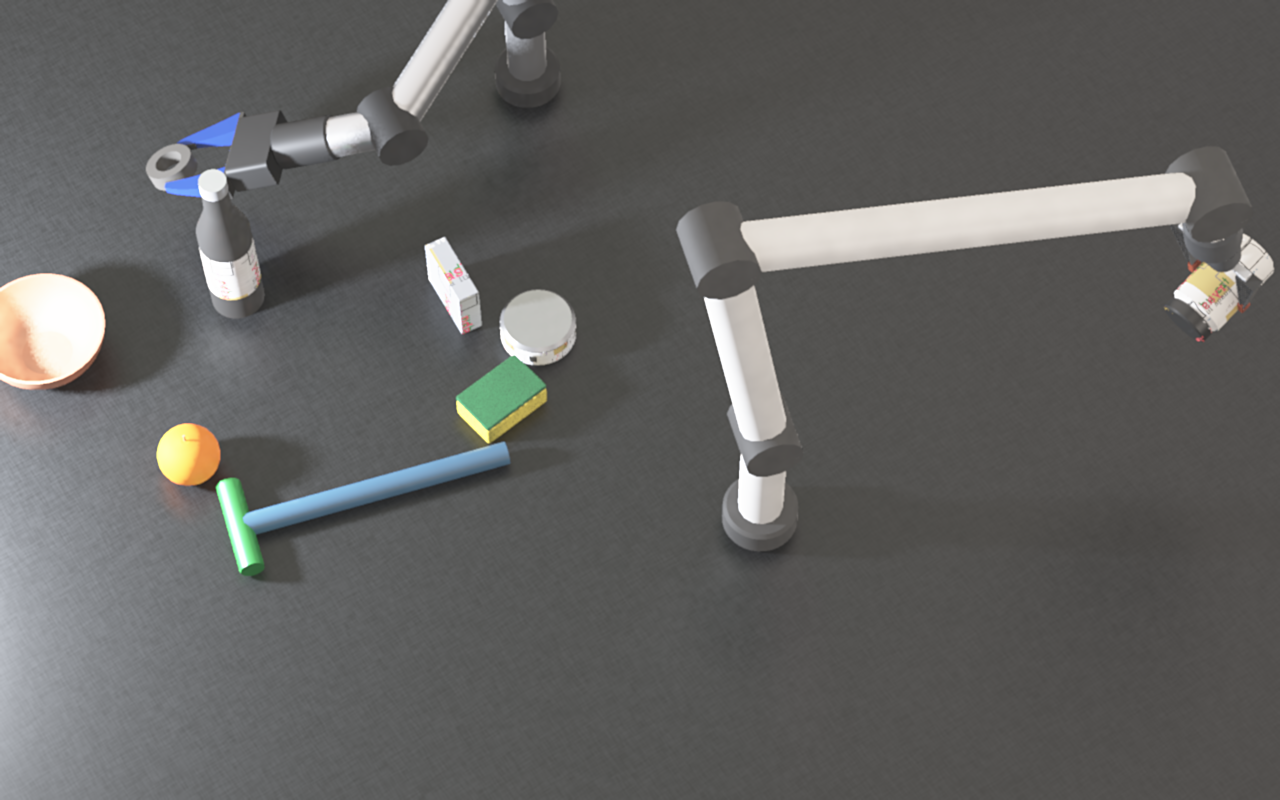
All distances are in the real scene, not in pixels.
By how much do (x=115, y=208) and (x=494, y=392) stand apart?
20.80 inches

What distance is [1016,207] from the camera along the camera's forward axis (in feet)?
8.971

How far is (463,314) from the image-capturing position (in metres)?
3.293

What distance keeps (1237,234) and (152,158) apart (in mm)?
1244

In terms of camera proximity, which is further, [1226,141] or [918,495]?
[1226,141]

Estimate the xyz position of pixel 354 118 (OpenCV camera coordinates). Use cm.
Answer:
(-31.7, -31.2, 323.9)

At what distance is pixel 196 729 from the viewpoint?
307.8 cm

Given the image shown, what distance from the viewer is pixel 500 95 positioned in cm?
349.3

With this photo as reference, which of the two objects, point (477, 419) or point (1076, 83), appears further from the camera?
point (1076, 83)

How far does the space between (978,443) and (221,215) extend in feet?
2.862

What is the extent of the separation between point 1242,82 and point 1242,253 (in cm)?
54.5

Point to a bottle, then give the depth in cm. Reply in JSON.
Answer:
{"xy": [227, 250], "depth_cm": 322.0}

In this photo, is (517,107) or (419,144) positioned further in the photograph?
(517,107)

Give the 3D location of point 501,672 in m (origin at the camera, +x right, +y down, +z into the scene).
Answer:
(-0.147, 0.290, 3.110)

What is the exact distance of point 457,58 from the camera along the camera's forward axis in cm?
325.1

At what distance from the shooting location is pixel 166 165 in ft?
10.964

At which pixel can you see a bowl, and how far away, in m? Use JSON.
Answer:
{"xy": [48, 331], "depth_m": 3.326}

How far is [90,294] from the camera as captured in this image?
329.0 cm

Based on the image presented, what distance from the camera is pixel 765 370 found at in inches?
113.74
